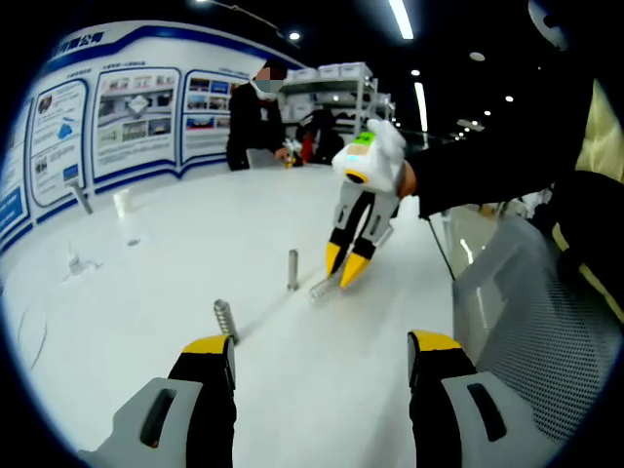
Query: I want to know how far point (167, 352) is from the camera. Give it in cm.
Result: 15.2 centimeters.
Query: Which one is more distant from the lens: point (287, 278) or point (392, 353)?
Result: Point (287, 278).
Query: I need to know which is nearer the camera, point (229, 178) or point (282, 187).
Result: Point (282, 187).
Query: I want to know how far point (227, 183) is from the camera. Give it in cm.
Result: 87.3 centimeters.
Query: How far is point (387, 370) from me, looking through this camera? Give it in cm.
Result: 16.8 centimeters.
Query: How much is the distance from point (229, 178) to point (287, 278)? Give it in cm.
Result: 88.3 centimeters.
